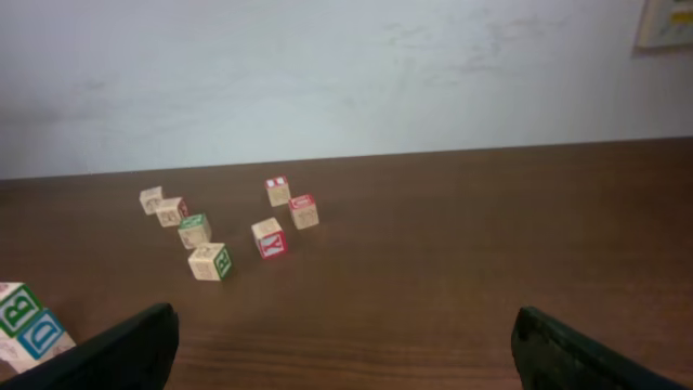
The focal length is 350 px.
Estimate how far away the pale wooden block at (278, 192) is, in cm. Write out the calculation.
True span ≈ 3.9 cm
Edge pixels: (275, 178), (281, 204)
Span in the image = √((281 - 275)² + (204 - 178)²) = 27 px
Depth = focal length · true span / span in the image = 350 · 3.9 / 27 = 50.6 cm
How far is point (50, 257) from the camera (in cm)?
46.8
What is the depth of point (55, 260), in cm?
46.1
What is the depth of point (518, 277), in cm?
33.4
